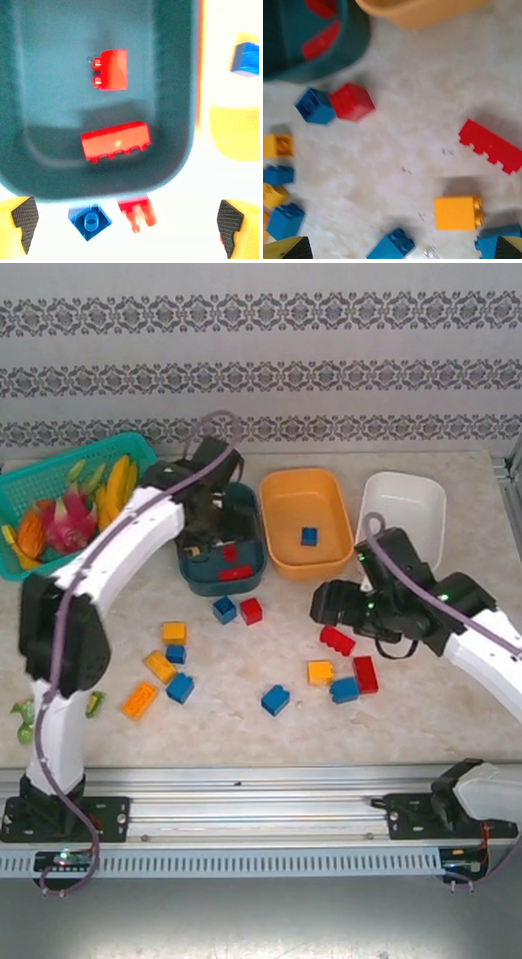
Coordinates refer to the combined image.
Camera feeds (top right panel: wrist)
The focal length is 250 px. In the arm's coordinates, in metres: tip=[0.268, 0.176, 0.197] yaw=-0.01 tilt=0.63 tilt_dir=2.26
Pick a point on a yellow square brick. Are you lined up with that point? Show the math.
Yellow square brick: at (457, 212)
Going straight down, the gripper lands at: (479, 189)
Error right in the picture ≈ -0.016 m
Error up in the picture ≈ -0.019 m
Picture right, in the arm's axes = (cos(yaw), sin(yaw)) = (cos(-0.01), sin(-0.01)) = (1.000, -0.010)
Picture up, in the arm's axes = (-sin(yaw), cos(yaw)) = (0.010, 1.000)
Move = error right × picture right + error up × picture up = -0.016 × (1.000, -0.010) + (-0.019) × (0.010, 1.000) = (-0.016, -0.019) m
Goal = tip + move = (0.268, 0.176) + (-0.016, -0.019) = (0.252, 0.157) m
Length of the move = √((-0.016)² + (-0.019)²) = 0.025 m
Lined up (within 0.02 m)? 0.025 ≥ 0.02, so no
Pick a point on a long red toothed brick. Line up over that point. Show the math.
Long red toothed brick: at (493, 145)
Going straight down, the gripper lands at: (479, 189)
Error right in the picture ≈ 0.019 m
Error up in the picture ≈ 0.044 m
Picture right, in the arm's axes = (cos(yaw), sin(yaw)) = (cos(-0.01), sin(-0.01)) = (1.000, -0.010)
Picture up, in the arm's axes = (-sin(yaw), cos(yaw)) = (0.010, 1.000)
Move = error right × picture right + error up × picture up = 0.019 × (1.000, -0.010) + 0.044 × (0.010, 1.000) = (0.019, 0.044) m
Goal = tip + move = (0.268, 0.176) + (0.019, 0.044) = (0.287, 0.220) m
Length of the move = √(0.019² + 0.044²) = 0.048 m
Lined up to begin with (within 0.02 m)? 0.048 ≥ 0.02, so no
